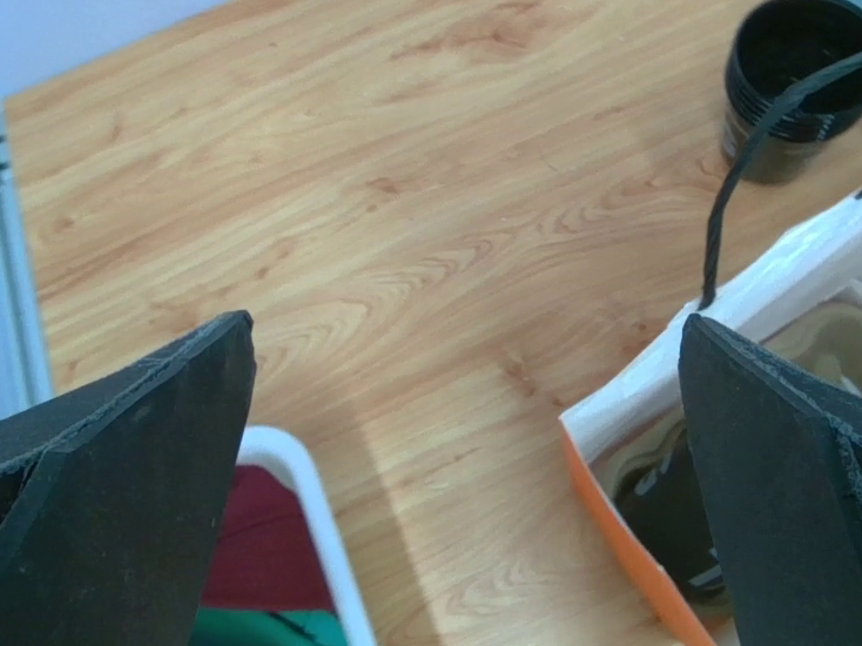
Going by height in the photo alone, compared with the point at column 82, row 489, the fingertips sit higher.
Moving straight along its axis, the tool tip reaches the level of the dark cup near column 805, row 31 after 33.9 cm.
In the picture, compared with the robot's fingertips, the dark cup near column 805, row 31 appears higher.
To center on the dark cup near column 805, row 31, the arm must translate right.
